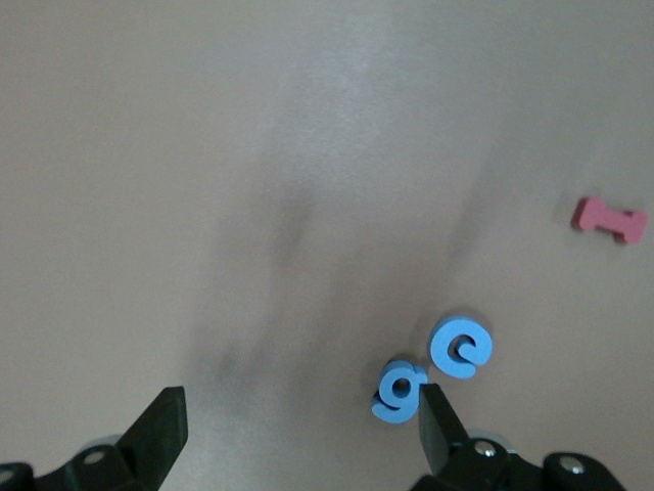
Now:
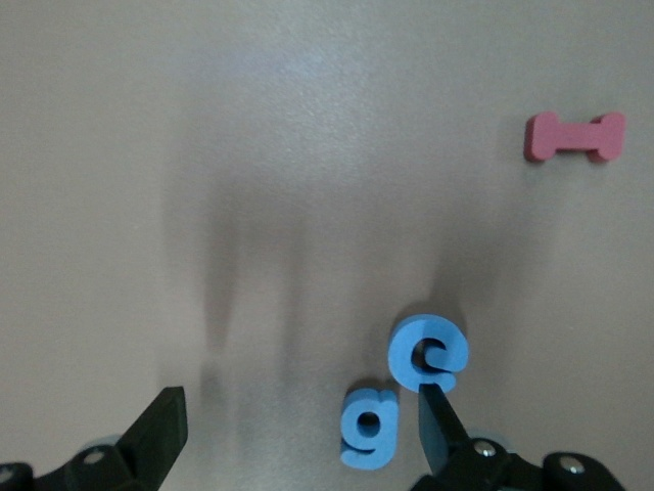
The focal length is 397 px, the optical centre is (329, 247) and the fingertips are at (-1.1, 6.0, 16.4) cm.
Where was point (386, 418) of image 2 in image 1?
[416, 386]
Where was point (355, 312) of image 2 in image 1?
[407, 304]
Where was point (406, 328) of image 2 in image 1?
[450, 323]
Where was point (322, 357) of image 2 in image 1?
[370, 333]
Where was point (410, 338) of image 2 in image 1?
[452, 331]
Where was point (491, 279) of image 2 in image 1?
[521, 304]
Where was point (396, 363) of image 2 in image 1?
[436, 347]
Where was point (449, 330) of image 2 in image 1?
[481, 333]
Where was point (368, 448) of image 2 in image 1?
[396, 406]
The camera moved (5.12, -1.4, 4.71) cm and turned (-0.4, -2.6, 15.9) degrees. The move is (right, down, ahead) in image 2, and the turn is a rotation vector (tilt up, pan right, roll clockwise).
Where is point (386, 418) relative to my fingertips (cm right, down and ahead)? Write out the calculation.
Same point in image 1: (416, 386)
Lens distortion: small
Corrected for the turn = (416, 386) rotated by (0.4, 2.6, -15.9) degrees = (470, 353)
Disparity in x = 470 - 386 = 84 px
Pixels from centre = 470 - 329 = 141 px
Depth = (focal length · move right - pixels from centre · move ahead) / disparity = (397 · 5.12 - 141 · 4.71) / 84 = (2032.64 - 664.11) / 84 = 1368.53 / 84 = 16.3 cm
Right of the camera = (x - centre x) · depth / focal length = (386 - 329) · 16.3 / 397 = 2.3 cm
Down from the camera = (y - centre y) · depth / focal length = (418 - 247) · 16.3 / 397 = 7.0 cm
From the fingertips = (right, down, depth) - fingertips = (2.3, 7.0, 16.3) - (-1.1, 6.0, 16.4) = (3.4, 1.0, -0.1) cm
Would the fingertips close on that exact spot? maybe
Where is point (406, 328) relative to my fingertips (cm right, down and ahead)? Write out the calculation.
Same point in image 1: (450, 323)
Lens distortion: small
Corrected for the turn = (450, 323) rotated by (0.4, 2.6, -15.9) degrees = (486, 282)
Disparity in x = 486 - 406 = 80 px
Pixels from centre = 486 - 329 = 157 px
Depth = (focal length · move right - pixels from centre · move ahead) / disparity = (397 · 5.12 - 157 · 4.71) / 80 = (2032.64 - 739.47) / 80 = 1293.17 / 80 = 16.2 cm
Right of the camera = (x - centre x) · depth / focal length = (406 - 329) · 16.2 / 397 = 3.1 cm
Down from the camera = (y - centre y) · depth / focal length = (328 - 247) · 16.2 / 397 = 3.3 cm
From the fingertips = (right, down, depth) - fingertips = (3.1, 3.3, 16.2) - (-1.1, 6.0, 16.4) = (4.2, -2.7, -0.2) cm
Would the fingertips close on that exact spot? no
